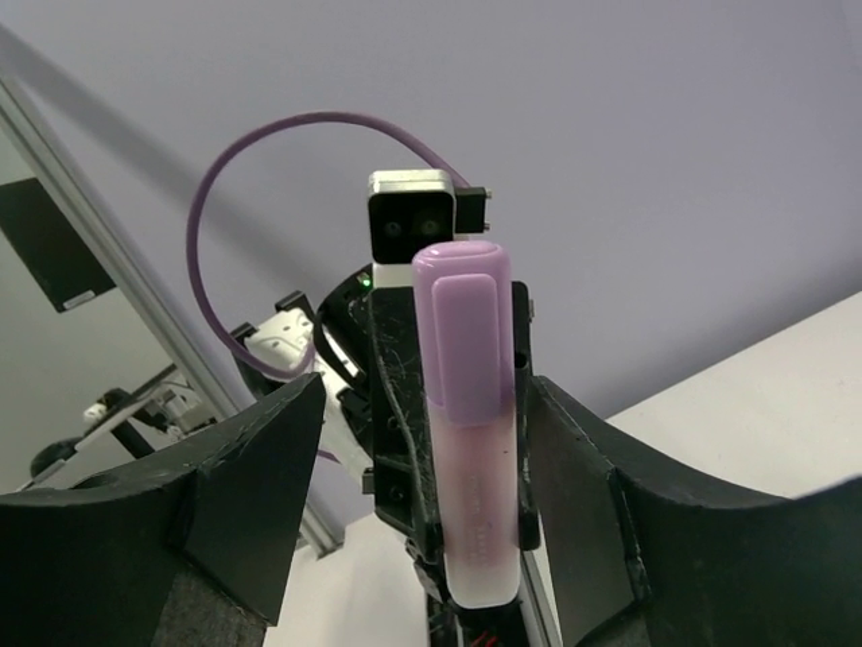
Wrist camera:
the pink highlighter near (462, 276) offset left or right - right 0.4in
